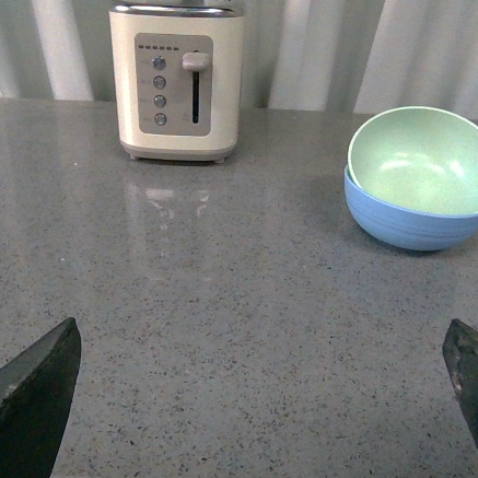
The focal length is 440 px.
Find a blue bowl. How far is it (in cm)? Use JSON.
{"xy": [398, 225], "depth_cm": 36.5}
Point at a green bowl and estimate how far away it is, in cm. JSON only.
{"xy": [420, 159], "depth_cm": 43.4}
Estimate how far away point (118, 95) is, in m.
0.51
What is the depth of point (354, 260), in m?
0.39
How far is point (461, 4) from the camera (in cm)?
69.0
